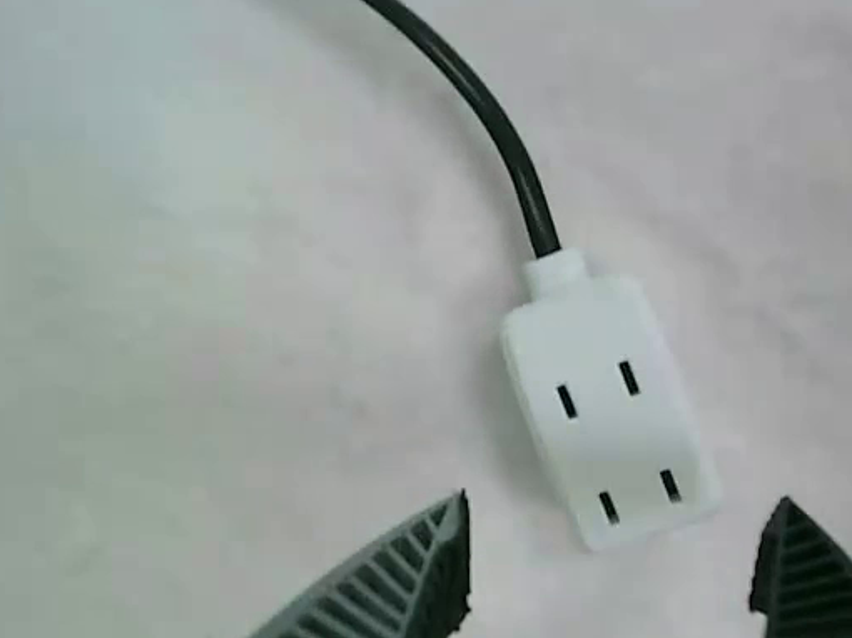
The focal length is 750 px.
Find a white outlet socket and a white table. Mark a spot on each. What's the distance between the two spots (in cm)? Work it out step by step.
White outlet socket: pixel (610, 405), depth ≈ 13.7 cm
White table: pixel (179, 314), depth ≈ 16.0 cm
Offset in the image plane ≈ 9.0 cm
Depth offset = 16.0 - 13.7 = 2.3 cm
Straight-line distance = √(offset in the image plane² + depth offset²) = √(9.0² + 2.3²) = 9.3 cm
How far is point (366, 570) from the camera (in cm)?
10.6
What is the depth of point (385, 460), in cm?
16.3
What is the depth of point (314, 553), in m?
0.170
